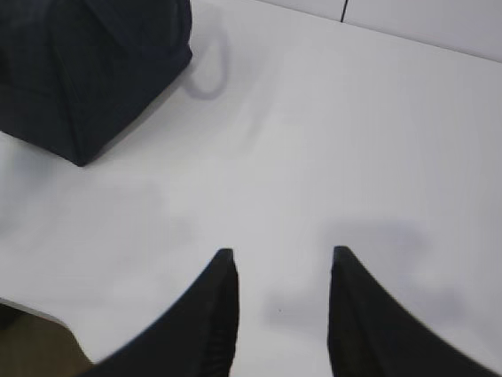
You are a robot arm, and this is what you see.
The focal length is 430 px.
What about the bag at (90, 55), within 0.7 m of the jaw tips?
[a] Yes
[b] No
[a]
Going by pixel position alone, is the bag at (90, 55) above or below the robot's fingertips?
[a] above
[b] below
[a]
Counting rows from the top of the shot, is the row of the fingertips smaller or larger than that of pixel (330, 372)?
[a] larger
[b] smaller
[b]
